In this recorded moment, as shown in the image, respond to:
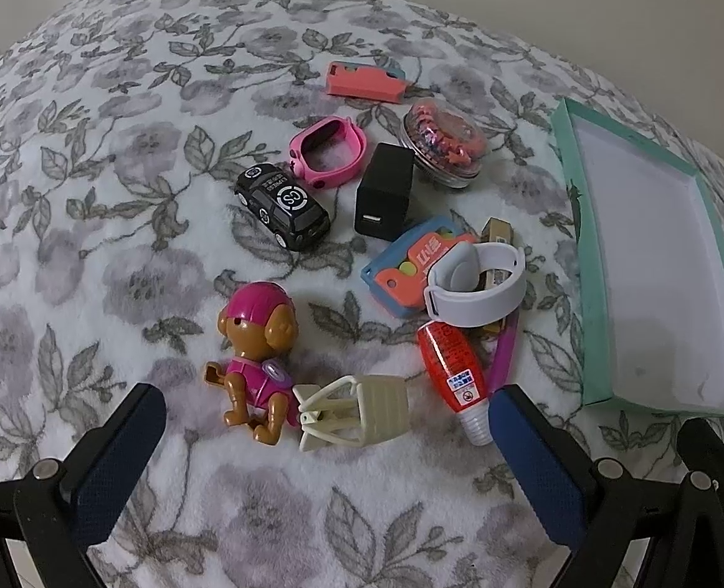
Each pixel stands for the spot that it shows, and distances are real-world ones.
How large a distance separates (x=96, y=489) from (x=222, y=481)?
12.9 cm

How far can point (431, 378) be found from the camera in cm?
21.6

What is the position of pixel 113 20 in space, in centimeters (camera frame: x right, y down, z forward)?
(-34.6, -39.3, 35.5)

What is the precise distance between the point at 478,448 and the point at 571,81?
45.2cm

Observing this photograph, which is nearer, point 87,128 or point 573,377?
point 573,377

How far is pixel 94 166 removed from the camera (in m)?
0.247

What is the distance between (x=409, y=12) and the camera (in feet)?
1.313

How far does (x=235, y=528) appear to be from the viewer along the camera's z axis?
0.168m

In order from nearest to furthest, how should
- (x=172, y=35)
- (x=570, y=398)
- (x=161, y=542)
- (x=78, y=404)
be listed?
(x=161, y=542) → (x=78, y=404) → (x=570, y=398) → (x=172, y=35)

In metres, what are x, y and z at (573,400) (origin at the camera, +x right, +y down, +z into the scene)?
(0.143, 0.071, 0.222)

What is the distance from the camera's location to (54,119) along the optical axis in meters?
0.266

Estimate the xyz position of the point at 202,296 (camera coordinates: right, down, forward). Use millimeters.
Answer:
(-96, 2, 218)

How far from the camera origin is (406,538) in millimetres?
178

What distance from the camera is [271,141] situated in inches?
10.82

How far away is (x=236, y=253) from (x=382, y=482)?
6.42 inches

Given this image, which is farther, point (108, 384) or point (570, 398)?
point (570, 398)

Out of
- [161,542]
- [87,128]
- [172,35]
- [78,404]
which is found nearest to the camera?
[161,542]

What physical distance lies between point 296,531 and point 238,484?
0.040 m

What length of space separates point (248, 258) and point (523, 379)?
0.625ft

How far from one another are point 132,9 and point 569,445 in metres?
0.663

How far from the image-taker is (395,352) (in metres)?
0.221

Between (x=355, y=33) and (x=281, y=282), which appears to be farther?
(x=355, y=33)

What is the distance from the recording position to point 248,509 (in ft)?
0.569
